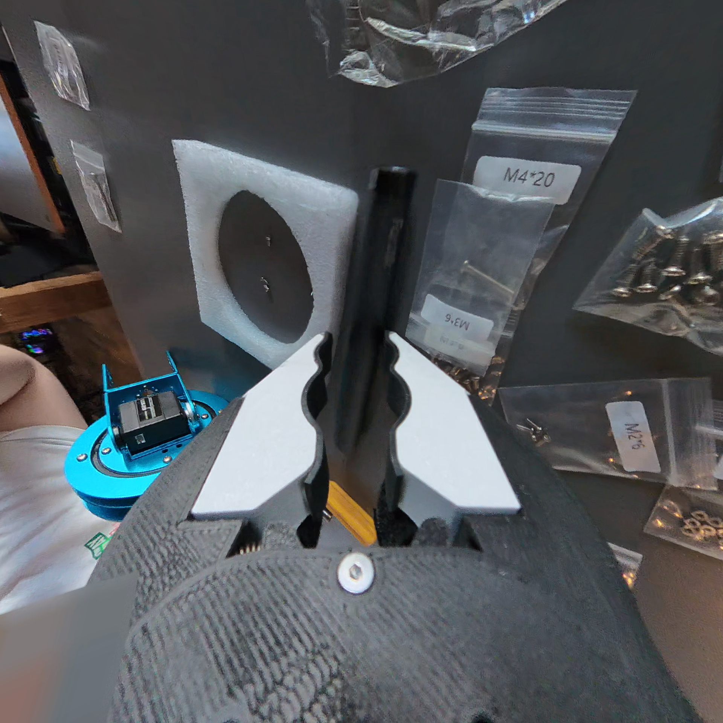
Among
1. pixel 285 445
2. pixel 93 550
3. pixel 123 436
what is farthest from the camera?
pixel 93 550

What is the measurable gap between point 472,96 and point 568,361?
0.096 meters

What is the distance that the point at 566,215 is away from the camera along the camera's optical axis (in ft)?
0.306

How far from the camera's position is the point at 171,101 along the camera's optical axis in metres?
0.174

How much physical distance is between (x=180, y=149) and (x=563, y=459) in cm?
24.4

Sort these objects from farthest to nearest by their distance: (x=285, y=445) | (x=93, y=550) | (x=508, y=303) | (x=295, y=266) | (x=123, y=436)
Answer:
(x=93, y=550) → (x=123, y=436) → (x=295, y=266) → (x=508, y=303) → (x=285, y=445)

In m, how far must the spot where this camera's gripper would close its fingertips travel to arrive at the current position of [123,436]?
0.195

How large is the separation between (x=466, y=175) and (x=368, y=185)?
4.2 cm

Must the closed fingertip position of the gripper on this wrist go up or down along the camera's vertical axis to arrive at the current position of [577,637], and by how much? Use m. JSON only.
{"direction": "down", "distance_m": 0.053}

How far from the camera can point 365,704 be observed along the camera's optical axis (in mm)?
38

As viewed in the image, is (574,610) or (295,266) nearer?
(574,610)

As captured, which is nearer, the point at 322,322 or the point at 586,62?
the point at 586,62

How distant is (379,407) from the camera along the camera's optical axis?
0.588 ft

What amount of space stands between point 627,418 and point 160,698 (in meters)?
0.140

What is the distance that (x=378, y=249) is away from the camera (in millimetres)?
127

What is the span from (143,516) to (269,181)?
139mm

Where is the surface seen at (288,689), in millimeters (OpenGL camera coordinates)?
(-9, -42, -39)

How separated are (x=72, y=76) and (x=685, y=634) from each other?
0.475m

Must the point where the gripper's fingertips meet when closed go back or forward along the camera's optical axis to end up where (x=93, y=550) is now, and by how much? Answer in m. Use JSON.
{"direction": "forward", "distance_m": 0.190}

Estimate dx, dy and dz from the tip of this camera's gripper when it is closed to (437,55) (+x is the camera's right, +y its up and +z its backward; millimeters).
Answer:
(25, 82, 59)

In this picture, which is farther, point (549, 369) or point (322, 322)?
point (322, 322)

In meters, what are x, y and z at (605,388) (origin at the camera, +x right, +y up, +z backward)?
(0.088, -0.010, -0.109)

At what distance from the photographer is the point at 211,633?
1.72 inches

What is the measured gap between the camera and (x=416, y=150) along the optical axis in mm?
113

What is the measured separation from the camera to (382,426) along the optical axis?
185 mm

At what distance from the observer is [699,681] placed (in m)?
0.134

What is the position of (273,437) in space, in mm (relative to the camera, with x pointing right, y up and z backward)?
(-23, -20, -80)
